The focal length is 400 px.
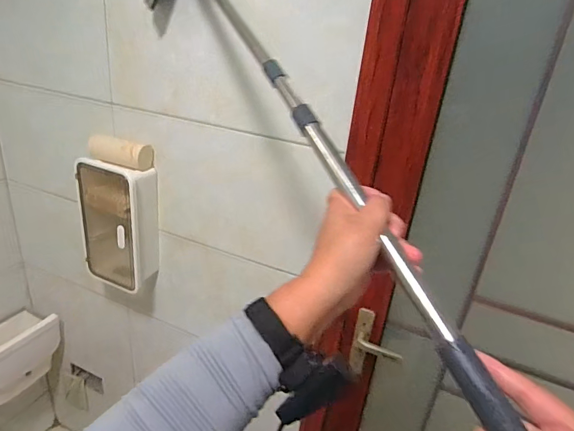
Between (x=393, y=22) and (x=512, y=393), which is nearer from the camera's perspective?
(x=512, y=393)

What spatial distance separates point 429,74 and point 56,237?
1185mm

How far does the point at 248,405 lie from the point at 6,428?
1637 mm

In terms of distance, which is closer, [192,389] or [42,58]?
[192,389]

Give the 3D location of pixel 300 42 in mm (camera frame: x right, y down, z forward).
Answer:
(25, -320, 735)

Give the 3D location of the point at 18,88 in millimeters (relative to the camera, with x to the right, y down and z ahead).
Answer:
(-730, -344, 1080)

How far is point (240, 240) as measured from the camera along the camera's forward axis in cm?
94.3

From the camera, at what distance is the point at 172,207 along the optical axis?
1.010 meters

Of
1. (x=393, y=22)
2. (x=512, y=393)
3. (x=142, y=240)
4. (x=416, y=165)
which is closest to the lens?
(x=512, y=393)

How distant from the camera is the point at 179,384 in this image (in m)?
0.320

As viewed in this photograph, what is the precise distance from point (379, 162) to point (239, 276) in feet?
1.500

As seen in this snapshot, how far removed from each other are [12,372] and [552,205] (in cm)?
168.1

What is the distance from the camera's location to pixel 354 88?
2.332ft

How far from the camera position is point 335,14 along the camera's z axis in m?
0.691

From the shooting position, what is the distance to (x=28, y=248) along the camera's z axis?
1.344 m

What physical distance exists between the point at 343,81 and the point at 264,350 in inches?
21.17

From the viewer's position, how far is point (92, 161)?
0.934 m

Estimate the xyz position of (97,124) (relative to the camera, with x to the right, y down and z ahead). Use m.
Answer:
(-0.473, -0.227, 0.990)

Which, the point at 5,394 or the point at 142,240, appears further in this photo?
the point at 5,394

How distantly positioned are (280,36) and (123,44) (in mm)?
386

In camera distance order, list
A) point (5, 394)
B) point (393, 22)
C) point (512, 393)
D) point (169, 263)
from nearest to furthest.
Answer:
1. point (512, 393)
2. point (393, 22)
3. point (169, 263)
4. point (5, 394)

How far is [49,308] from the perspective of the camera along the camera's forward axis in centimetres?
142.3

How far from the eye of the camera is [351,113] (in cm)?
72.8
